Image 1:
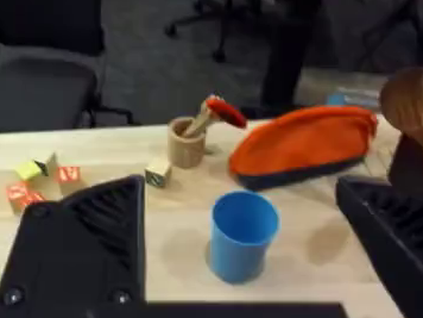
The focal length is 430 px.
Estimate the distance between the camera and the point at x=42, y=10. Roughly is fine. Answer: 1.5 metres
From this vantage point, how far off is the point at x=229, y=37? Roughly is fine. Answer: 2.7 metres
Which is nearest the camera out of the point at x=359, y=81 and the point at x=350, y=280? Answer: the point at x=350, y=280
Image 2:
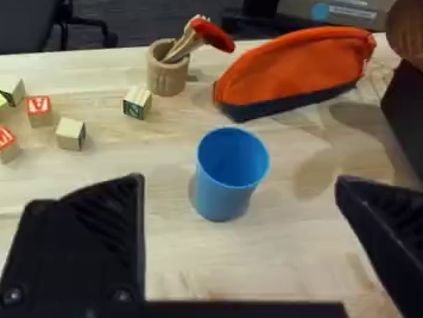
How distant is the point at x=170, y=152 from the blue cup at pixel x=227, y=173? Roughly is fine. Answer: 0.1 metres
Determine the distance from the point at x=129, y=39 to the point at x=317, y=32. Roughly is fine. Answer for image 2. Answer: 1.5 metres
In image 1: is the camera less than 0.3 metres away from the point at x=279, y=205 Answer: no
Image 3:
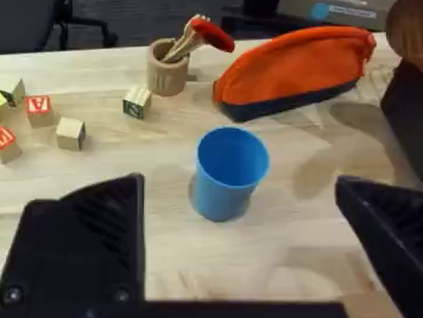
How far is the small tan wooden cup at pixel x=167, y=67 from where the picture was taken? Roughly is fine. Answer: 0.6 metres
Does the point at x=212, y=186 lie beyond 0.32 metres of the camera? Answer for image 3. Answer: yes
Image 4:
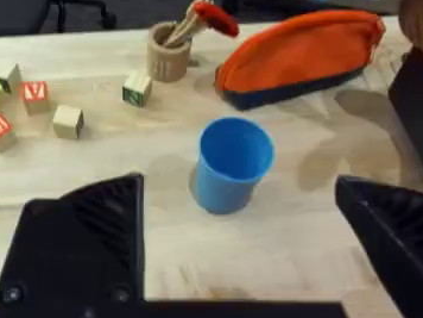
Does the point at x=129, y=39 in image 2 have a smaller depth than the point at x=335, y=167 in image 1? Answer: no
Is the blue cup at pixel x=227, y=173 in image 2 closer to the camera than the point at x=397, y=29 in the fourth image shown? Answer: yes
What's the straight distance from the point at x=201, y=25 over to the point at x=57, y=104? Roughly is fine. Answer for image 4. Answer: 0.2 metres
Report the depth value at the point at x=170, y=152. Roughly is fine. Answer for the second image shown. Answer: 0.6 metres
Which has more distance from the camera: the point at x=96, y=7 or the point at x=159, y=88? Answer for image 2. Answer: the point at x=96, y=7
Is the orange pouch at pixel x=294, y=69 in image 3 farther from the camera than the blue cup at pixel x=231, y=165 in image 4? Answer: yes
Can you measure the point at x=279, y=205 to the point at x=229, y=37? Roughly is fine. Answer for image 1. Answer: 2.2 metres
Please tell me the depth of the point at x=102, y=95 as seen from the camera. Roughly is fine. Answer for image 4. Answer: 0.6 metres
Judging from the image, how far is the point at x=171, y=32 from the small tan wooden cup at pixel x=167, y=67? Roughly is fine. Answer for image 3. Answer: 1.5 metres
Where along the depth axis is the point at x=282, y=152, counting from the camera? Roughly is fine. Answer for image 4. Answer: 0.6 metres
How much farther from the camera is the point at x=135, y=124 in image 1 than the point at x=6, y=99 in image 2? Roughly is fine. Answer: 1.4 metres
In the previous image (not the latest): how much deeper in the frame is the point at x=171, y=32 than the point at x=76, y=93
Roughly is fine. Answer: 1.4 metres
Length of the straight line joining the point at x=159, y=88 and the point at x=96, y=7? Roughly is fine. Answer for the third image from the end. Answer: 1.6 metres
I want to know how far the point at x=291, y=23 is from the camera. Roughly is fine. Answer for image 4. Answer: 0.6 metres
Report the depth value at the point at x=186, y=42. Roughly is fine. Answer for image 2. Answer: 0.6 metres
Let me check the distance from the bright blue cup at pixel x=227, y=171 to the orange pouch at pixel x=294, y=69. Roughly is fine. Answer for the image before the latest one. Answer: 0.2 metres
